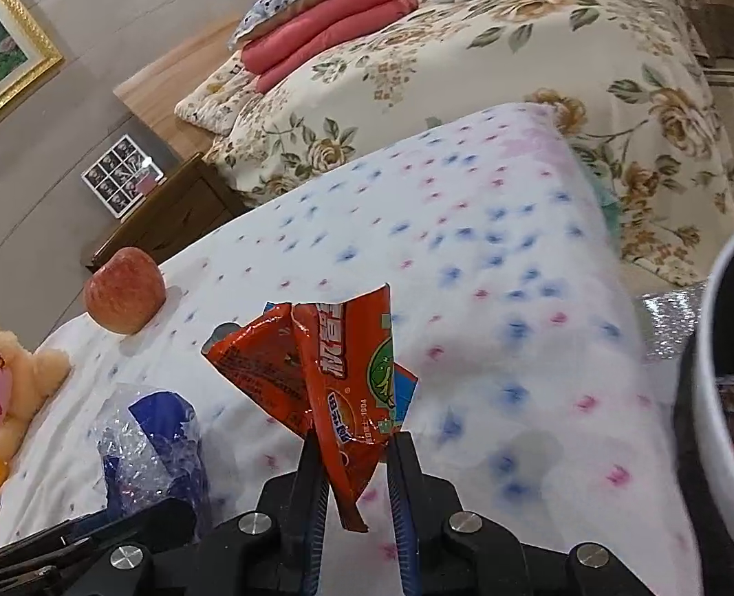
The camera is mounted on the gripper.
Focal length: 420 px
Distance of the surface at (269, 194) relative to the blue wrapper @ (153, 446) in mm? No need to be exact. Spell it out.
one thousand two hundred eighty-seven millimetres
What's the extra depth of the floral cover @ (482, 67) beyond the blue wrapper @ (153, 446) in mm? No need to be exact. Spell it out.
five hundred fifty-two millimetres
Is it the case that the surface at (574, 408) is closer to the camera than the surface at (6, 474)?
yes
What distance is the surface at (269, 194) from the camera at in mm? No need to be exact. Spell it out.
one thousand three hundred sixty millimetres
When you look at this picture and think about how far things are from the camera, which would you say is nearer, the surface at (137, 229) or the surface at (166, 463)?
the surface at (166, 463)
